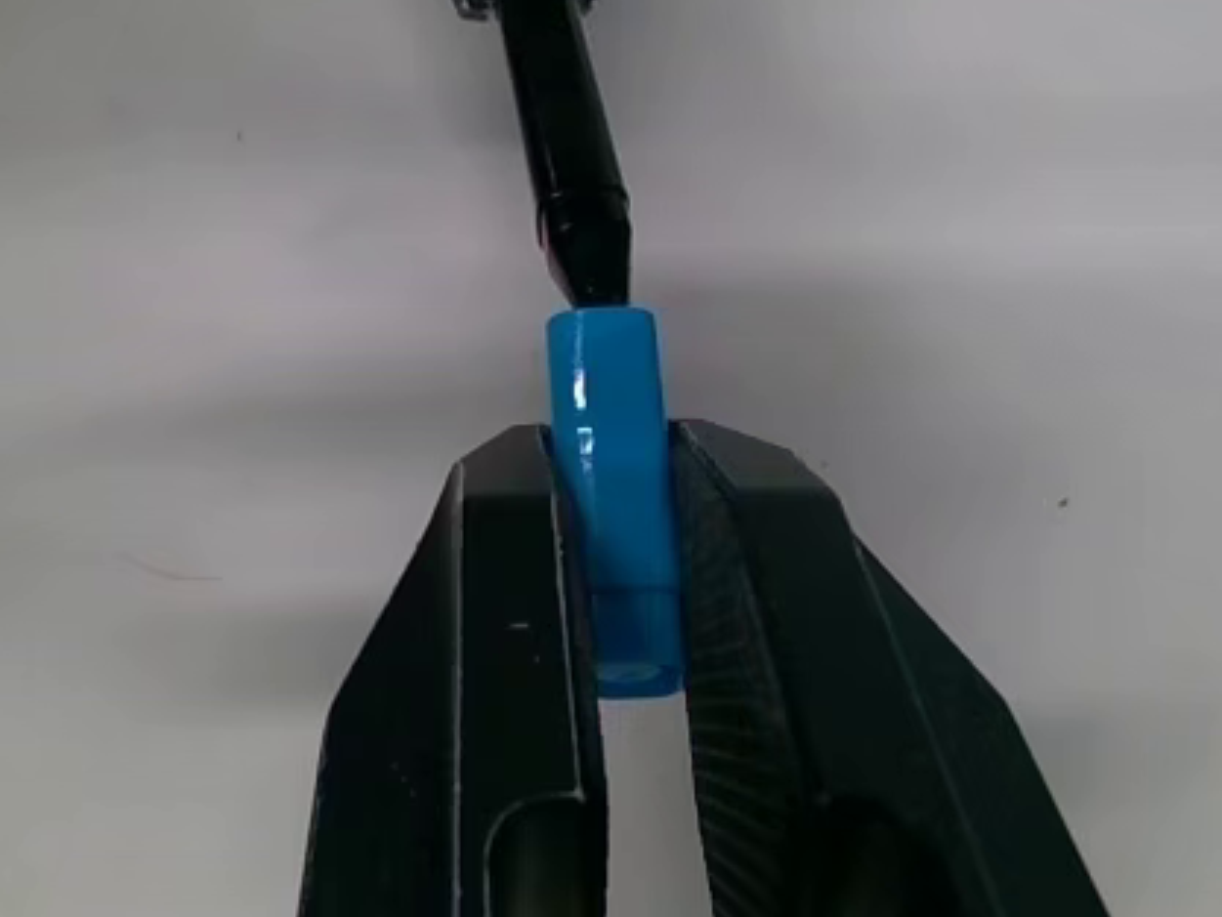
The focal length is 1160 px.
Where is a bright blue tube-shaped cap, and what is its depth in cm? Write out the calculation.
Pixel: (602, 493)
Endpoints: (599, 310), (632, 698)
Span in pixels = √((632 - 599)² + (698 - 310)²) = 389 px
Physical span ≈ 3.3 cm
Depth = focal length · physical span / span in pixels = 1160 · 3.3 / 389 = 9.8 cm
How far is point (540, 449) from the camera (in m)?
0.093
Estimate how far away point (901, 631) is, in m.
0.067
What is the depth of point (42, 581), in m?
0.172
